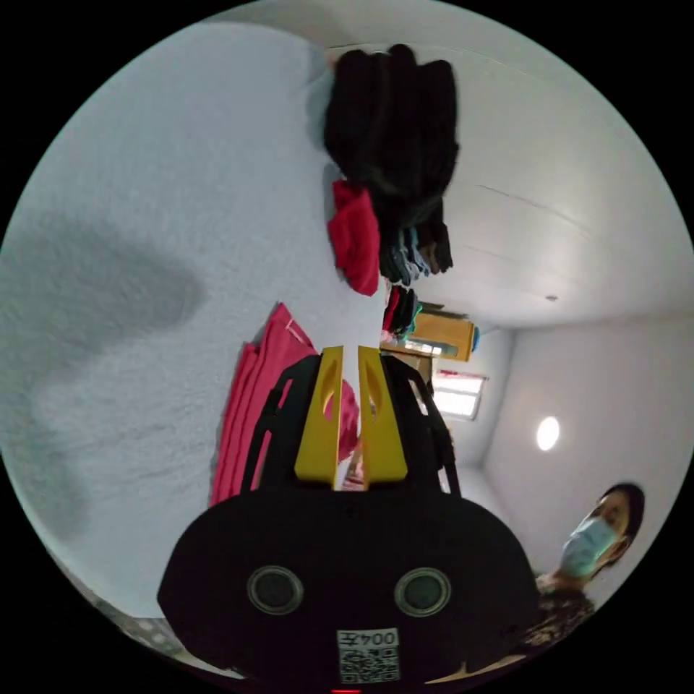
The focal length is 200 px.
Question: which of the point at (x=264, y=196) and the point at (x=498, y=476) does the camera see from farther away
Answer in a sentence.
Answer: I'd go with the point at (x=498, y=476).

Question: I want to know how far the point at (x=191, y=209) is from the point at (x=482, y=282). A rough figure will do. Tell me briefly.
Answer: Roughly 178 cm in a straight line.

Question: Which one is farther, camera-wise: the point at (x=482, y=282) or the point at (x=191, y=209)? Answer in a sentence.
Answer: The point at (x=482, y=282) is more distant.

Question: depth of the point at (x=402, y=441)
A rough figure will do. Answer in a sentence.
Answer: It's 7 cm away.

